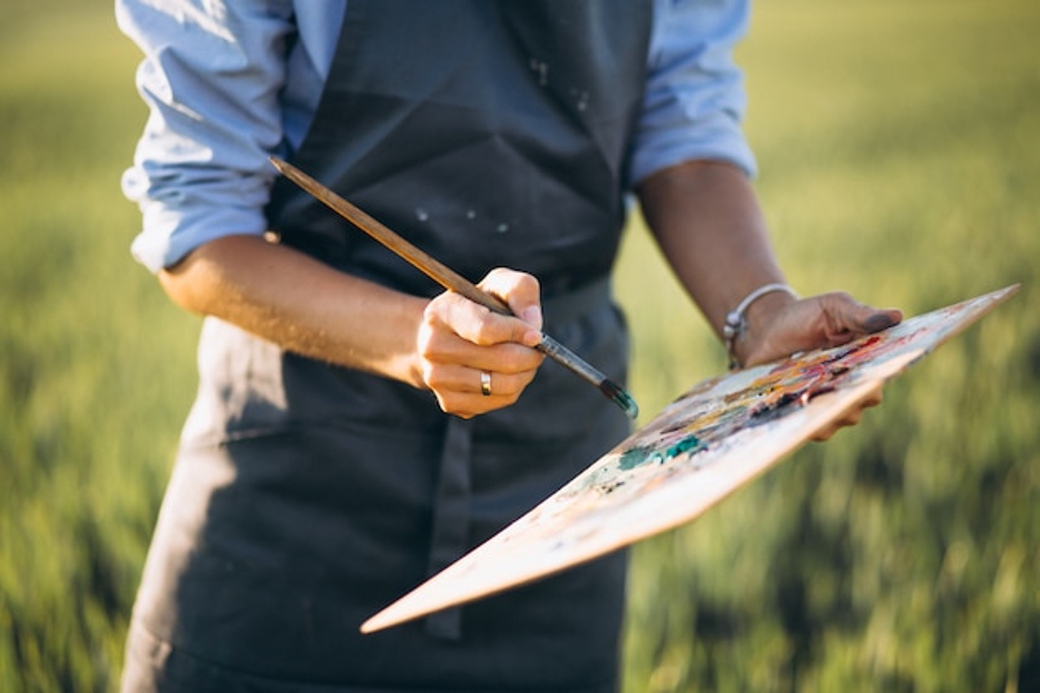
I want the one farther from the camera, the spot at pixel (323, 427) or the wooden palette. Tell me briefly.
The spot at pixel (323, 427) is further away.
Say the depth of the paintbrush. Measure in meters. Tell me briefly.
Roughly 1.17 meters.
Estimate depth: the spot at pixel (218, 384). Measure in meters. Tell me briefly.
Maybe 1.44 meters.
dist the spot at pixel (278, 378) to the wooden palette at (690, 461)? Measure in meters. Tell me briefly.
Roughly 0.38 meters in a straight line.
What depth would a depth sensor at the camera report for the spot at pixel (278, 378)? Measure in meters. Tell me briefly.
Roughly 1.41 meters from the viewpoint.
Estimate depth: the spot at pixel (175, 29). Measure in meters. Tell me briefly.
The depth is 1.31 meters.
